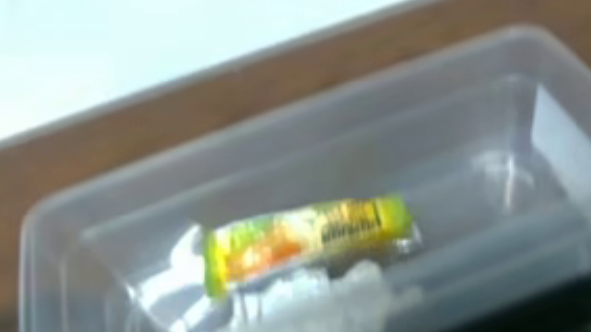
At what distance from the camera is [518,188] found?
446 mm

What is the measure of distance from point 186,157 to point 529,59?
0.212 m

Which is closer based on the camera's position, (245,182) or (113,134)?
(245,182)

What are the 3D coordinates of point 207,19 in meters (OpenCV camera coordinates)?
(-0.074, -0.123, 0.579)

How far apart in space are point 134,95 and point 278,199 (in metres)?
0.237

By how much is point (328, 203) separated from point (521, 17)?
10.14 inches

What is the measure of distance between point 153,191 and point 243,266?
0.071m

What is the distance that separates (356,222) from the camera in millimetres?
427

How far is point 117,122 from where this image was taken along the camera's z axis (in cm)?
58.8

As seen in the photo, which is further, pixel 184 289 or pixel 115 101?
pixel 115 101

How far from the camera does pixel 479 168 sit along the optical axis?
463mm

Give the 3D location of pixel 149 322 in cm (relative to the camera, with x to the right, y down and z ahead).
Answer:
(-9.0, 9.7, 41.8)

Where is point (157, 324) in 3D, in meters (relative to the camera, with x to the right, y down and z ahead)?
(-0.085, 0.098, 0.417)

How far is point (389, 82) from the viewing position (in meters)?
0.399

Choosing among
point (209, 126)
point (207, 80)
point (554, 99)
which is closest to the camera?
point (554, 99)

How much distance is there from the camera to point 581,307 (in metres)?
0.364

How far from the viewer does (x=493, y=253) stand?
1.023ft

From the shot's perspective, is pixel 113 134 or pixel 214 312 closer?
pixel 214 312

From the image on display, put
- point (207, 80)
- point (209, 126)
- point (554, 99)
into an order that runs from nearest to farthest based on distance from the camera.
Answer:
point (554, 99) < point (209, 126) < point (207, 80)

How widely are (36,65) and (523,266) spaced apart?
1.386 ft

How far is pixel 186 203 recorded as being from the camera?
0.410 metres

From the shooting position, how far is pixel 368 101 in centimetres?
40.2

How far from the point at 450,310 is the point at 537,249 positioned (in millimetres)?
52
